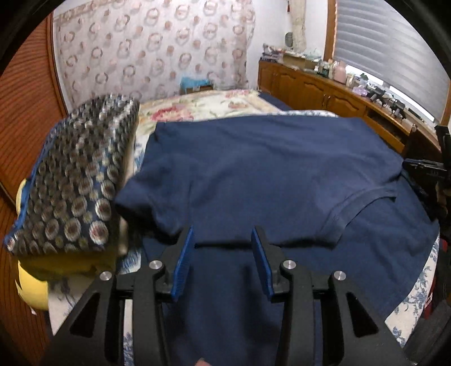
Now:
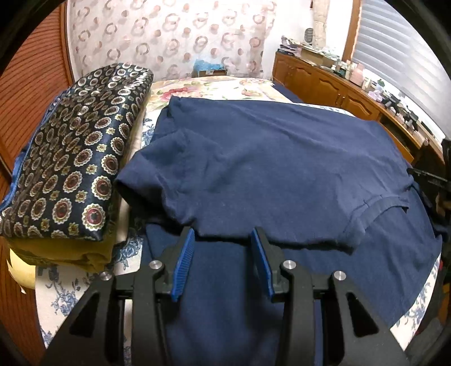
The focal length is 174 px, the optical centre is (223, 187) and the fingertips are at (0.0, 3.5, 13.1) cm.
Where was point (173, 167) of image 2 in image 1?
[161, 188]
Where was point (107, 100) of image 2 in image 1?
[100, 133]
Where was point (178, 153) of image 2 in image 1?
[165, 176]
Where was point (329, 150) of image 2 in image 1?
[308, 155]
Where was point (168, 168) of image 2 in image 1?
[157, 189]
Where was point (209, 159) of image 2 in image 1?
[193, 178]
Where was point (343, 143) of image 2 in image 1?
[323, 145]
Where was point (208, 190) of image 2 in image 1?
[193, 205]
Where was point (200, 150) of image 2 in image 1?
[185, 171]
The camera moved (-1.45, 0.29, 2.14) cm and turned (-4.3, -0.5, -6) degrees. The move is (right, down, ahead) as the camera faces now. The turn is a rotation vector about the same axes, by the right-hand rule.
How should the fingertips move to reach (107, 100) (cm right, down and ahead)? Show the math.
In image 1: (100, 133)
Lens distortion: too large to triangulate
Estimated depth ≈ 14.9 cm
Right of the camera ≈ -13.5 cm
Down from the camera ≈ -10.0 cm
Offset = (right, down, depth) - fingertips = (-13.5, -10.0, 14.9) - (0.0, 3.5, 13.1) = (-13.5, -13.5, 1.8) cm
Would closing now pinch that exact spot? no
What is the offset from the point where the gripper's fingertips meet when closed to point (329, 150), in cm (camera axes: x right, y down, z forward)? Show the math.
In image 1: (308, 155)
Lens distortion: too large to triangulate
Estimated depth ≈ 19.4 cm
Right of the camera ≈ 13.9 cm
Down from the camera ≈ -4.8 cm
Offset = (right, down, depth) - fingertips = (13.9, -4.8, 19.4) - (0.0, 3.5, 13.1) = (13.9, -8.3, 6.3) cm
Would closing now pinch that exact spot? no
